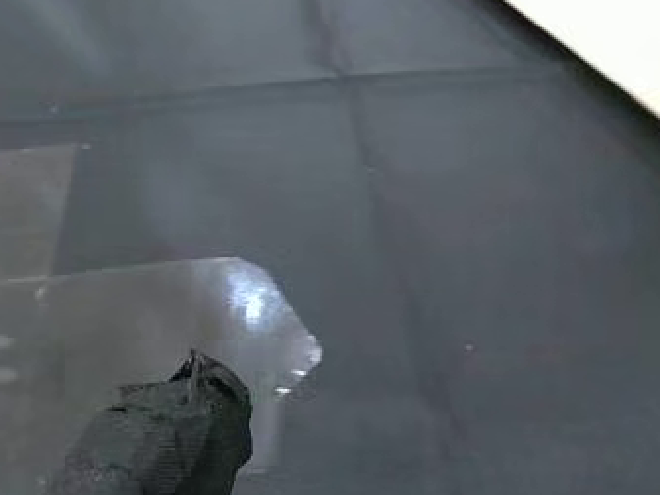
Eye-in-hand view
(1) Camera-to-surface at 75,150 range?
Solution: 23.9 cm
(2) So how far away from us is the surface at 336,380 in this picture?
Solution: 17.6 cm
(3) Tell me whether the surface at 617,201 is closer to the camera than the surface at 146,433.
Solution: nope
